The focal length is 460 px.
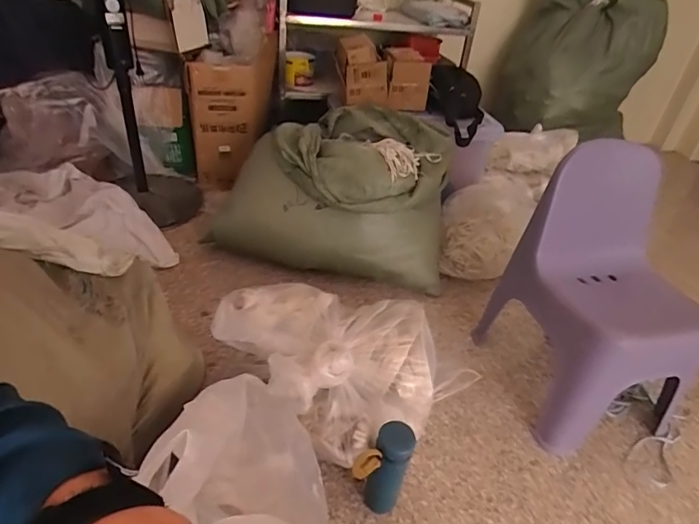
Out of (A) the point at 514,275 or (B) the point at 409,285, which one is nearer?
(A) the point at 514,275

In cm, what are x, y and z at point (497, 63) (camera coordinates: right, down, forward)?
(62.1, -83.2, 194.5)

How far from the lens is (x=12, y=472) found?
0.800ft

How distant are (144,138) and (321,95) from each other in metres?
0.663

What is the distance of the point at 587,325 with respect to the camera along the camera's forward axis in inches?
36.62

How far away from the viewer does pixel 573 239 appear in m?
1.036

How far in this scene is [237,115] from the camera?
152.2 centimetres

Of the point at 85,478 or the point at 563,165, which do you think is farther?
the point at 563,165

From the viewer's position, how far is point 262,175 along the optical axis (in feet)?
4.359

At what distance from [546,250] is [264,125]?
1004 mm

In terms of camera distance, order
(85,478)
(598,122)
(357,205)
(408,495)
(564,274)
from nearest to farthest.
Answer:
(85,478)
(408,495)
(564,274)
(357,205)
(598,122)

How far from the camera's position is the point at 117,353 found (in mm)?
747

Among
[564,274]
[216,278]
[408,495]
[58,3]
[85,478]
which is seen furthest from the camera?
[58,3]

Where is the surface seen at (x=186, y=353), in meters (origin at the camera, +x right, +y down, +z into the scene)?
(-0.297, 0.166, 0.845)

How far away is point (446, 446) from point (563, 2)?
5.865 feet

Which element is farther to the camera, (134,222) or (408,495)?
(134,222)

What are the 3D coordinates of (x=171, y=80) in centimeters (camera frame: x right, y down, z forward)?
(-57.5, -58.8, 149.9)

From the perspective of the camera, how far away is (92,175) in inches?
65.66

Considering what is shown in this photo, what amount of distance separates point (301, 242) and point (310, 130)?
312mm

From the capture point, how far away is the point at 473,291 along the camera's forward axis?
1406mm

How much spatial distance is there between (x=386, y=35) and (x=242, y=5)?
1.572 feet

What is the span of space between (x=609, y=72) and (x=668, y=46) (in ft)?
3.034

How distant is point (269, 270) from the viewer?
4.589ft
